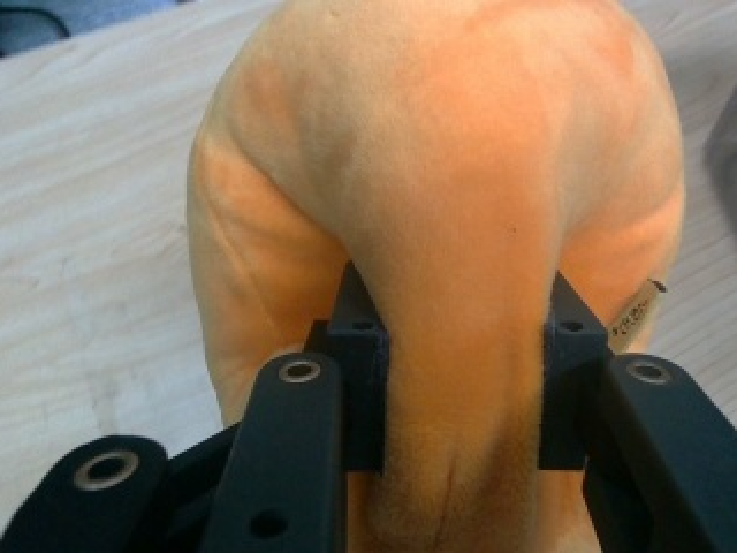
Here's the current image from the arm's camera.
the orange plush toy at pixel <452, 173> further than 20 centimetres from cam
Nope.
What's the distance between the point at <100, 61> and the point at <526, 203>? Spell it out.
Thirty-eight centimetres.
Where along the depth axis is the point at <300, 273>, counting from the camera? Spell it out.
Eleven centimetres.
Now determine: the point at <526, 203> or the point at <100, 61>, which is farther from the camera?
The point at <100, 61>.
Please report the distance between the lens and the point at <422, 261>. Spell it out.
Eight centimetres.
